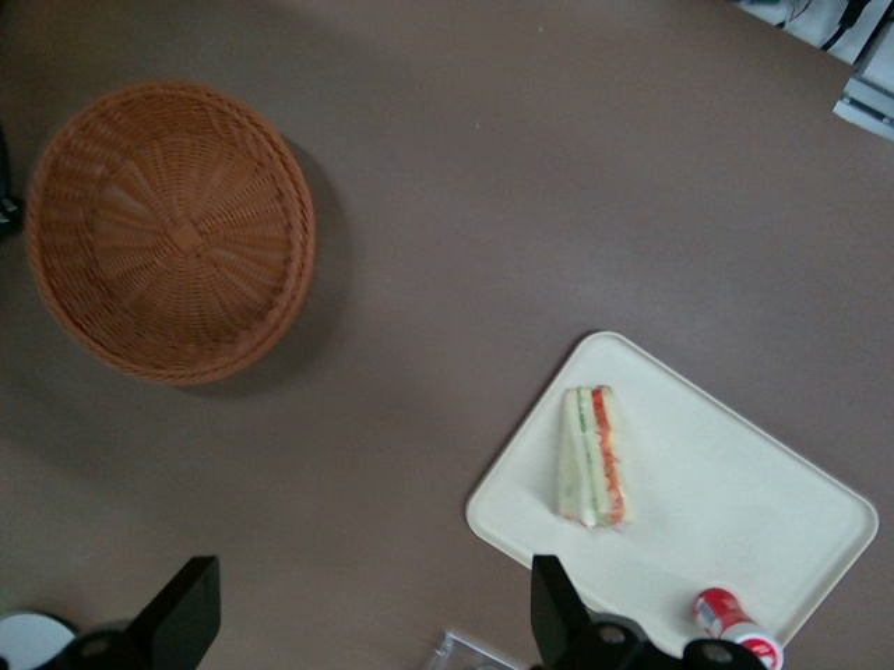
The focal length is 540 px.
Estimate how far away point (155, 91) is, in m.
0.510
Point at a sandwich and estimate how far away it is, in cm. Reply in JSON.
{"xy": [594, 458], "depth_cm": 56.8}
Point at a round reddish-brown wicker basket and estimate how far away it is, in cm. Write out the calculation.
Pixel: (169, 231)
Edge pixels: (65, 124), (279, 338)
Span in pixels = √((279 - 65)² + (338 - 124)²) = 303 px
Physical span ≈ 29.1 cm
Distance = focal length · physical span / span in pixels = 540 · 29.1 / 303 = 51.9 cm
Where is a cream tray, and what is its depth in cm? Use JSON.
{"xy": [727, 518], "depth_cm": 57.4}
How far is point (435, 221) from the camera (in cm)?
56.0
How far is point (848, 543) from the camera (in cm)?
56.9
